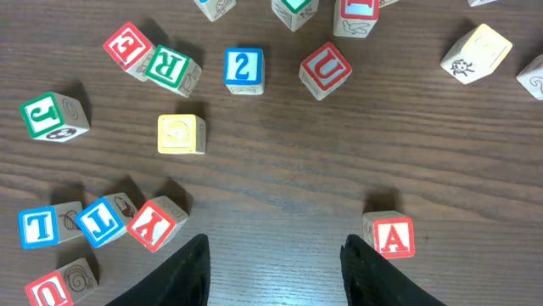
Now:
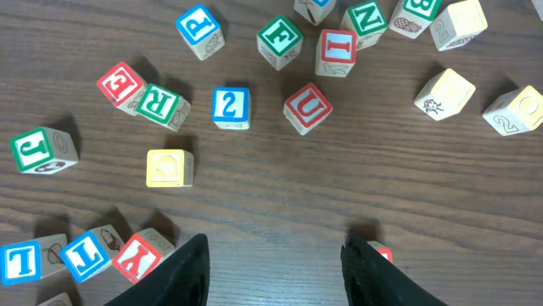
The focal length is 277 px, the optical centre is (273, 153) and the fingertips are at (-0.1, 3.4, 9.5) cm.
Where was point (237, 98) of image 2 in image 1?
[250, 60]
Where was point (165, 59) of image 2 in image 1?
[174, 21]
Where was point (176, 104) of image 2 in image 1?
[187, 67]
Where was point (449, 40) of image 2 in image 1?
out of view
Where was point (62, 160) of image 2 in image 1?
[73, 126]
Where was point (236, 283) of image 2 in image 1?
[250, 251]
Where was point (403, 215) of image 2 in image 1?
[424, 184]
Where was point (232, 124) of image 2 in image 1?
[246, 88]
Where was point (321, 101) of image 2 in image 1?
[341, 62]
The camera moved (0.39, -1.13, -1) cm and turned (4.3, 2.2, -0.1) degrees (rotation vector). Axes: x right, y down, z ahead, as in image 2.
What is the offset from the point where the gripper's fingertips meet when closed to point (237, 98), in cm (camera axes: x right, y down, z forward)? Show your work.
In image 1: (250, 60)
Lens distortion: small
With the camera's turn undone = (250, 60) rotated by (-4.3, -2.2, 0.1) degrees = (240, 82)
Parallax in y = 82 - 98 = -16 px
Pixels from centre = 82 - 153 = -71 px
Depth = (focal length * move down - pixels from centre * move ahead) / parallax = (277 * (-1.13) - (-71) * (-1)) / (-16) = (-313.01 - 71) / (-16) = -384.01 / (-16) = 24.0 cm
Right of the camera = (x - centre x) * depth / focal length = (237 - 273) * 24.0 / 277 = -3.1 cm
Down from the camera = (y - centre y) * depth / focal length = (98 - 153) * 24.0 / 277 = -4.8 cm
From the fingertips = (right, down, depth) - fingertips = (-3.1, -4.8, 24.0) - (-0.1, 3.4, 9.5) = (-3.0, -8.2, 14.5) cm
Between the fingers? no
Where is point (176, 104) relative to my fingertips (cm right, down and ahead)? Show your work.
In image 1: (187, 67)
Lens distortion: small
With the camera's turn undone = (187, 67) rotated by (-4.3, -2.2, 0.1) degrees = (177, 88)
Parallax in y = 88 - 104 = -16 px
Pixels from centre = 88 - 153 = -65 px
Depth = (focal length * move down - pixels from centre * move ahead) / parallax = (277 * (-1.13) - (-65) * (-1)) / (-16) = (-313.01 - 65) / (-16) = -378.01 / (-16) = 23.6 cm
Right of the camera = (x - centre x) * depth / focal length = (176 - 273) * 23.6 / 277 = -8.3 cm
Down from the camera = (y - centre y) * depth / focal length = (104 - 153) * 23.6 / 277 = -4.2 cm
From the fingertips = (right, down, depth) - fingertips = (-8.3, -4.2, 23.6) - (-0.1, 3.4, 9.5) = (-8.2, -7.6, 14.1) cm
Between the fingers? no
